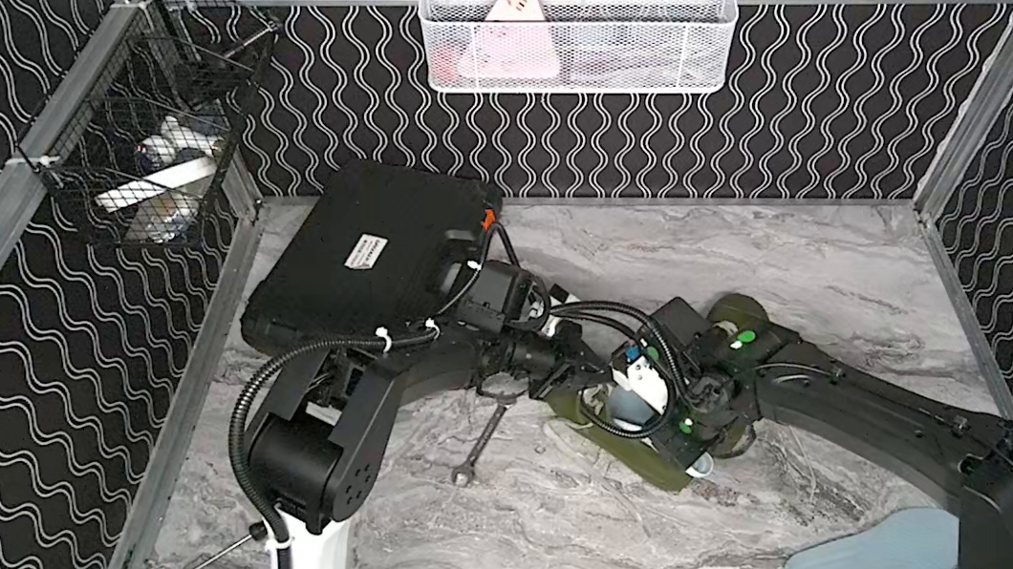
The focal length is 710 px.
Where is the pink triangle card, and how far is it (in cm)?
(515, 39), 88.0 cm
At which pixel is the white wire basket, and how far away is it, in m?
(601, 31), 1.302 m
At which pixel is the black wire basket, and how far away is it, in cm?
(141, 129), 96.2 cm
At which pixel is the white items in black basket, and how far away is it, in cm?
(176, 158), 86.8 cm
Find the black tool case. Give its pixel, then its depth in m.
(364, 265), 1.048 m
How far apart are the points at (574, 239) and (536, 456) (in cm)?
39.2
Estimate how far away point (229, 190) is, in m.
1.22
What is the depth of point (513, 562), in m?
0.86
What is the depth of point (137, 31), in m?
0.89
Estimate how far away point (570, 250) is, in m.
1.17
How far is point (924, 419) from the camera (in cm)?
51.0
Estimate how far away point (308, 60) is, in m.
1.07
